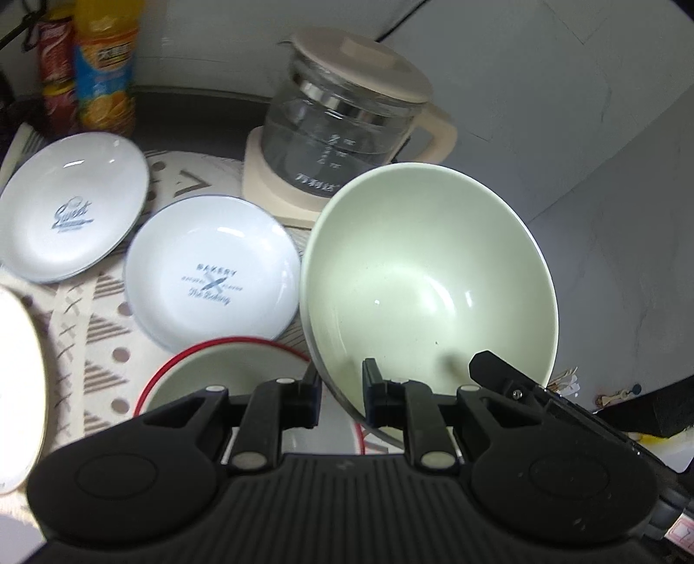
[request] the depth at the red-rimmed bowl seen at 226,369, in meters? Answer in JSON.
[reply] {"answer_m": 0.207}
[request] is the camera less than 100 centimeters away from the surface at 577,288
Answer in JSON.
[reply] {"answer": true}
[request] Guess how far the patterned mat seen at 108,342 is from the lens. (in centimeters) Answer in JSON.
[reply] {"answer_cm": 23.7}
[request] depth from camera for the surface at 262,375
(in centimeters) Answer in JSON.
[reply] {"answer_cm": 22.4}
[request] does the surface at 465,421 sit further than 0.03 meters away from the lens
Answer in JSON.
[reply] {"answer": true}
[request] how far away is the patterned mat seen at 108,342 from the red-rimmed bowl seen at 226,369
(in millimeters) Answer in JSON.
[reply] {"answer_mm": 139}
